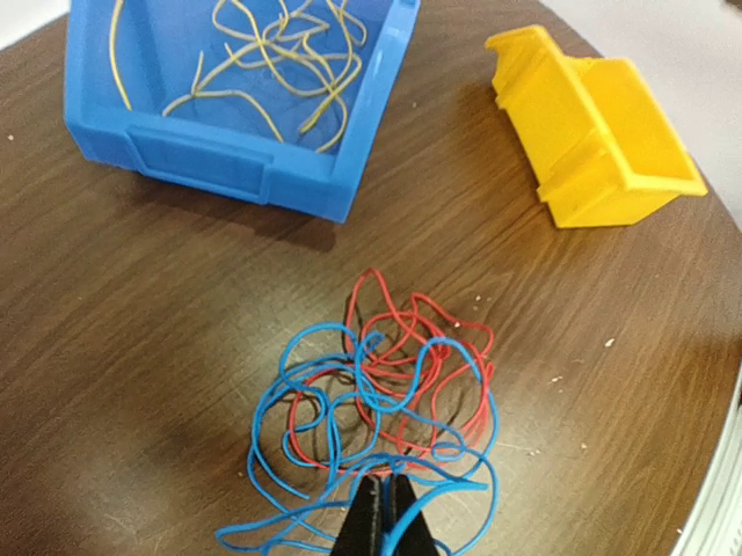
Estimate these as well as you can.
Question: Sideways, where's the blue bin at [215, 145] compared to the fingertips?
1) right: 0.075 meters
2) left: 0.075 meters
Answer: 2)

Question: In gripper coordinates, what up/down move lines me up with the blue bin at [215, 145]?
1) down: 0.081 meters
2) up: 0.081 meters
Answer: 2)

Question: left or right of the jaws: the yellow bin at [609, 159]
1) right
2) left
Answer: 1)

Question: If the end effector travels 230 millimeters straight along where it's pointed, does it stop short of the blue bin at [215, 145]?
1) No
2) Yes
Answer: 1)

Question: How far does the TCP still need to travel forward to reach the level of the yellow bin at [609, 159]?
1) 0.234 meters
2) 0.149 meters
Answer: 2)

